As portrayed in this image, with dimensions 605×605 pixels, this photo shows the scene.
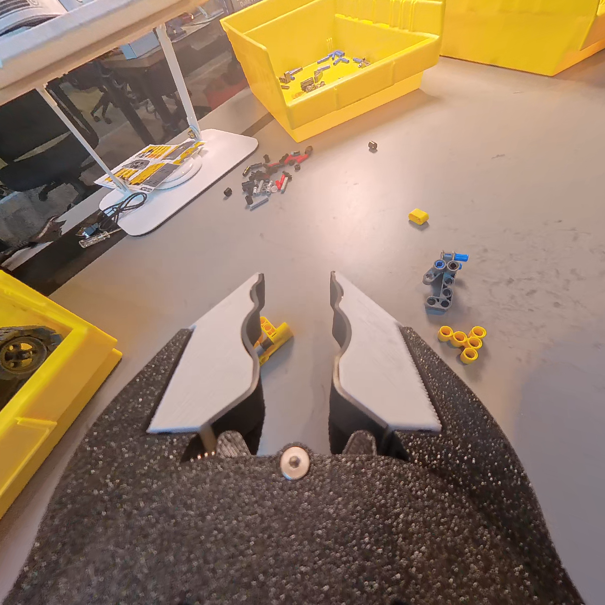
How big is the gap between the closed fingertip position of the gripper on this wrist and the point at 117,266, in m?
0.26

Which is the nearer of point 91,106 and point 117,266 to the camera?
point 117,266

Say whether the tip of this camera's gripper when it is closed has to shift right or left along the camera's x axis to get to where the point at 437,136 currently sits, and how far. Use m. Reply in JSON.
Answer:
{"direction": "right", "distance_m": 0.151}

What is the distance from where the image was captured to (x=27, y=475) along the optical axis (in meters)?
0.17

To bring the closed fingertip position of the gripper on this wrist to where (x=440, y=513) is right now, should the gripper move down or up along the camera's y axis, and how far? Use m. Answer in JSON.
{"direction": "down", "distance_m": 0.052}

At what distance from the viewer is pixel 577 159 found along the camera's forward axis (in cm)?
21.9

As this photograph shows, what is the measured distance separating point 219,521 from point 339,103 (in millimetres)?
395

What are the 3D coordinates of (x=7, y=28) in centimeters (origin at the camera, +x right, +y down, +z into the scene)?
(-22.9, -21.2, 19.7)

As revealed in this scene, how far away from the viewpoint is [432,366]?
7.9 centimetres

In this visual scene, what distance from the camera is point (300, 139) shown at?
1.131 feet

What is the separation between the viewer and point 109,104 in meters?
3.22

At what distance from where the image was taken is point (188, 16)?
1363mm

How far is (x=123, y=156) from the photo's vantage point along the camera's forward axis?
2.35m

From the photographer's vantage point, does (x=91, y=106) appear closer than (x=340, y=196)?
No

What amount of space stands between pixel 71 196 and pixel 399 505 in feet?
9.71

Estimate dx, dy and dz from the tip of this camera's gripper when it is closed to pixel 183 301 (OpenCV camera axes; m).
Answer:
(-0.113, 0.013, 0.090)

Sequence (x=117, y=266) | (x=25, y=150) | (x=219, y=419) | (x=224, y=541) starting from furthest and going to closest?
(x=25, y=150)
(x=117, y=266)
(x=219, y=419)
(x=224, y=541)

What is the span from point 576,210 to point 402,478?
10.25 inches

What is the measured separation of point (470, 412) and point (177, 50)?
186.8cm

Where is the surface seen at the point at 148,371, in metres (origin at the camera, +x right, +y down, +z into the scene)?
(-0.046, 0.021, 0.076)

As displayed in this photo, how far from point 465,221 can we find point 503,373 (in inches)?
5.07

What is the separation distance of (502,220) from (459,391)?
199 millimetres

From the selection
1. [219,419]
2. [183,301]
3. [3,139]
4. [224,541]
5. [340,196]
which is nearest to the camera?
[224,541]

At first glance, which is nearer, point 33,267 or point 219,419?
point 219,419

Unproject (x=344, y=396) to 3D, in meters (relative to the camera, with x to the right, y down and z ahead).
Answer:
(0.012, 0.026, 0.071)

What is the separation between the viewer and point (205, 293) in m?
0.24

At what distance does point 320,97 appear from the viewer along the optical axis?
0.986 feet
